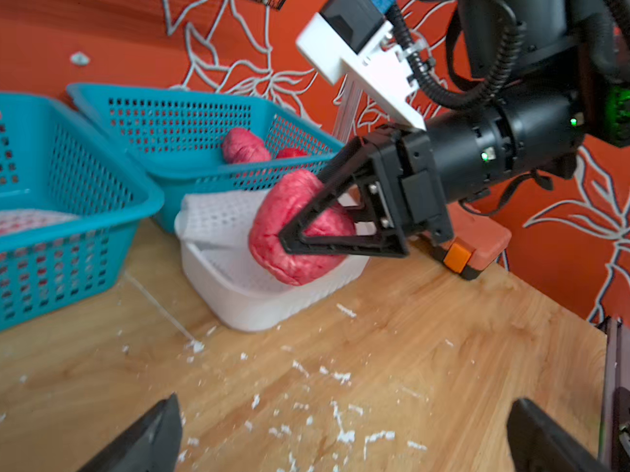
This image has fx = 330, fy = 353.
The white tray at (258, 309) is to the right of the end effector, true?
a) No b) Yes
Answer:
a) No
In this picture, the bare pink-red apple at (274, 221) is left of the gripper or right?
a) right b) left
Answer:
b) left
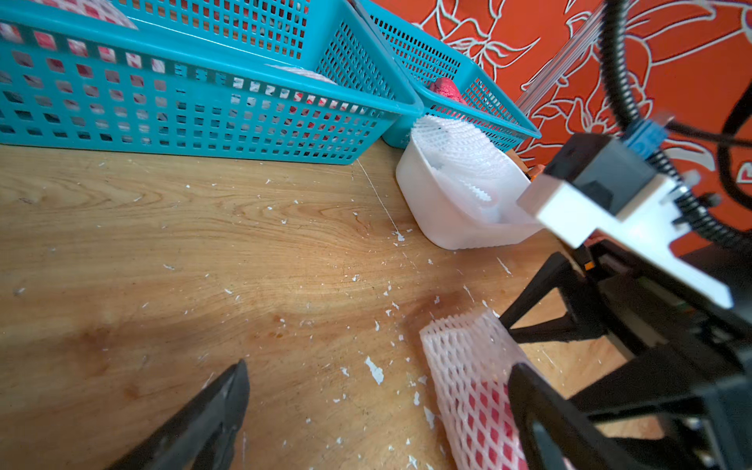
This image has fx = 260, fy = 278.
The netted apple at (472, 382) is to the right of the end effector, true?
a) No b) Yes
Answer:
b) Yes
